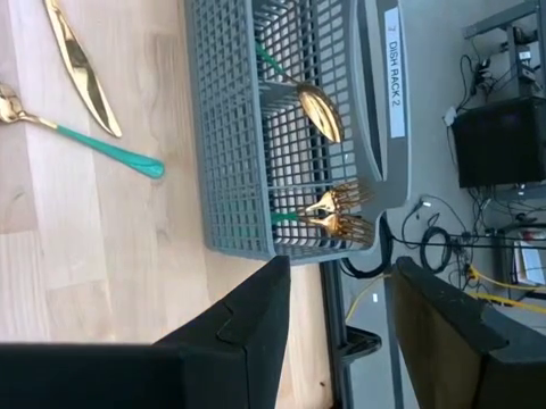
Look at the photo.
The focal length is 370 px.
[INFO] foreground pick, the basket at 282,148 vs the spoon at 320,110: the spoon
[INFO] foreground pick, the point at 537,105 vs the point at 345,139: the point at 345,139
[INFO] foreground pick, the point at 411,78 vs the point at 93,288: the point at 93,288
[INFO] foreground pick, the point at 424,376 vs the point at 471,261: the point at 424,376
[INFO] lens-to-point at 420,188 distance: 1.982 metres
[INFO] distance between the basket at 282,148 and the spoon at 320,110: 0.093 metres
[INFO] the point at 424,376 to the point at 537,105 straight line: 2.347 metres
